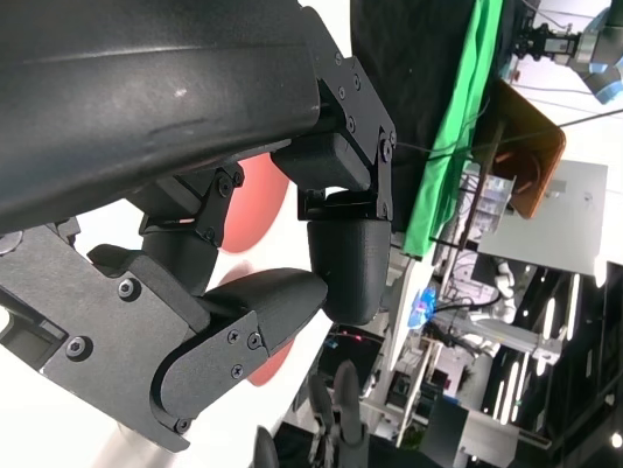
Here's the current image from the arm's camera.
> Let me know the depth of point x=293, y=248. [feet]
around 1.9 ft
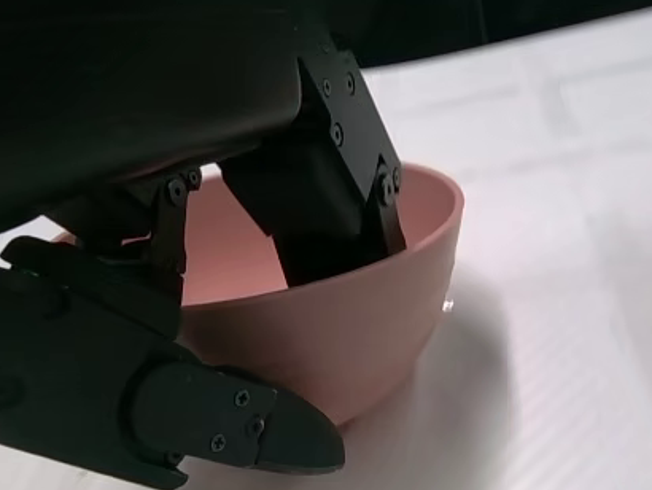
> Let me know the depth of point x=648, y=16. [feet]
around 1.4 ft
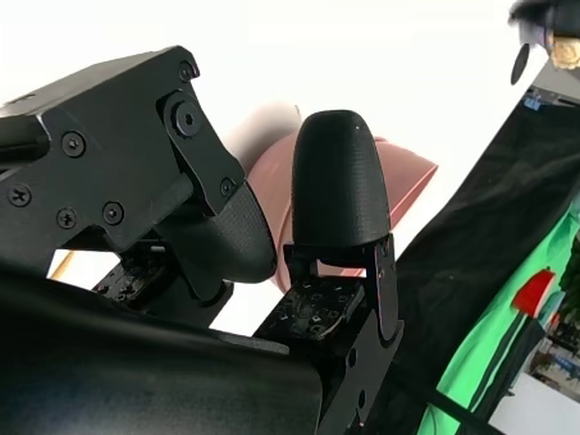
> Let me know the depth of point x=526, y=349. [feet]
around 3.8 ft
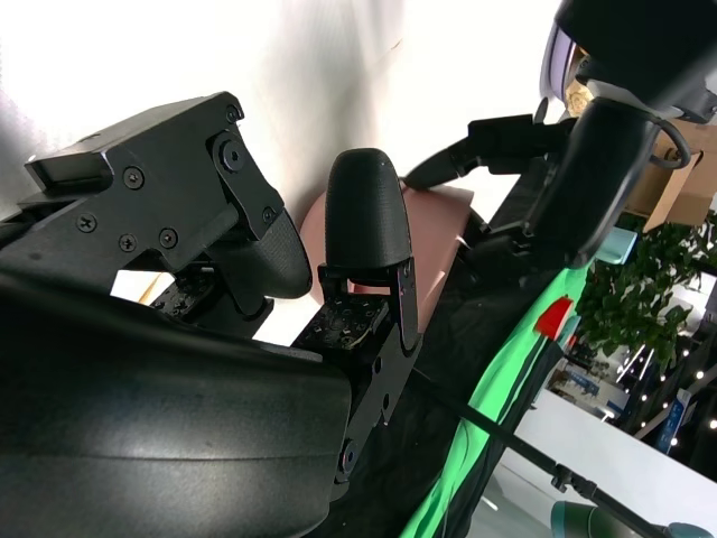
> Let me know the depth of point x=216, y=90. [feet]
around 0.8 ft
